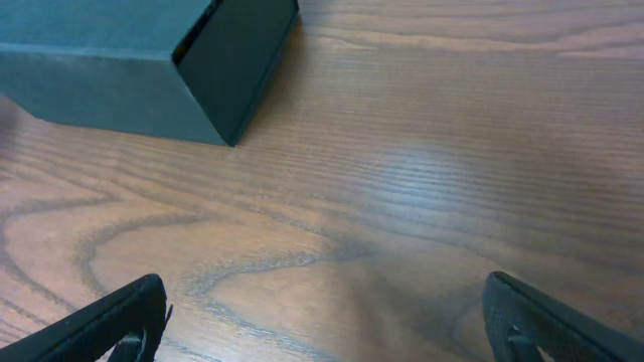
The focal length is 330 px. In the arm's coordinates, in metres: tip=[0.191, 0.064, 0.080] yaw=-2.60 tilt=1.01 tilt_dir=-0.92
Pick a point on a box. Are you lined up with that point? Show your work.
Box: at (151, 66)
Spot straight below the gripper: (350, 338)
Gap right in the image ≈ -0.099 m
Gap up in the image ≈ 0.132 m
Image right, in the arm's axes = (cos(yaw), sin(yaw)) = (cos(-2.60), sin(-2.60)) = (-0.857, -0.516)
Image up, in the arm's axes = (-sin(yaw), cos(yaw)) = (0.516, -0.857)
Move = gap right * image right + gap up * image up = -0.099 * (-0.857, -0.516) + 0.132 * (0.516, -0.857) = (0.153, -0.062) m
Goal = tip + move = (0.191, 0.064) + (0.153, -0.062) = (0.344, 0.002) m
Distance to move = sqrt(0.153^2 + (-0.062)^2) = 0.165 m
Lined up (within 0.02 m)? 0.165 >= 0.02, so no
